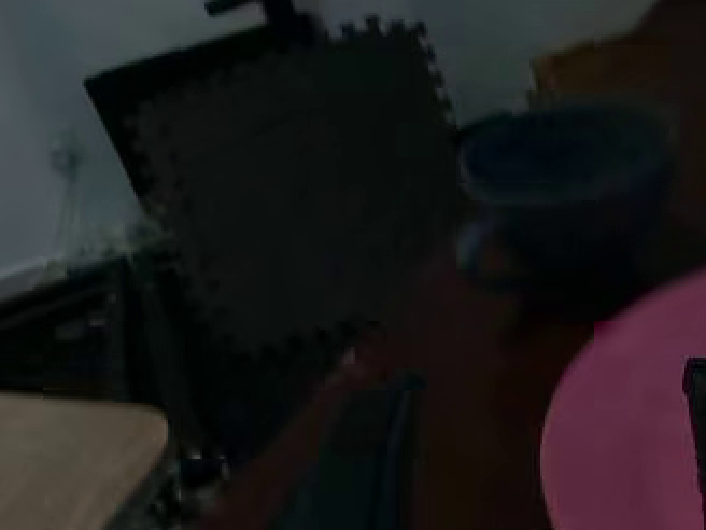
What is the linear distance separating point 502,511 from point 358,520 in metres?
0.239

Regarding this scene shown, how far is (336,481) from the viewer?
80 millimetres

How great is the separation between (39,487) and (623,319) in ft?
0.830

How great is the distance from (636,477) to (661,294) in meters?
0.097

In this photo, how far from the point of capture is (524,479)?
309 mm

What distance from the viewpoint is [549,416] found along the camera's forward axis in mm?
313

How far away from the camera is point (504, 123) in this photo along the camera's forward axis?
0.415m

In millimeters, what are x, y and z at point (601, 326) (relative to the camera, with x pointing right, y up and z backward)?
(106, -26, -365)

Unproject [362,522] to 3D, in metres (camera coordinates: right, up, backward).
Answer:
(0.001, -0.022, -0.075)

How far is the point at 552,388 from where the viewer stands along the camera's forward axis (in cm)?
34.3

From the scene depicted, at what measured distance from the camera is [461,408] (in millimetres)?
354

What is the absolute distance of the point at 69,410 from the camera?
0.426m

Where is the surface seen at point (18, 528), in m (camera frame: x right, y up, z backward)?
(-0.132, -0.105, -0.367)

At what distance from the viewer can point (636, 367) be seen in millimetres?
325

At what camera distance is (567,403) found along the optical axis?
317 mm
